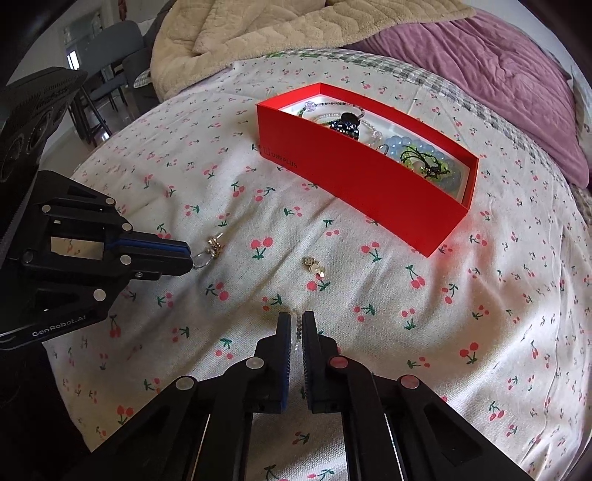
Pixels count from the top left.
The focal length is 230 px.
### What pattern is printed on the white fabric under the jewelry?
Small red cherries with green leaves

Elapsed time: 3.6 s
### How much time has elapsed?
3.6 seconds have elapsed.

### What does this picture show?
Black gripper jaws reach over a bed with a patterned cover, where an open box of jewelry sits near a few small trinkets.

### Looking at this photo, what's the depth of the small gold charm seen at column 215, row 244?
That's 15.7 centimeters.

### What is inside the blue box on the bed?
The box is red, not blue, and it holds beaded jewelry.

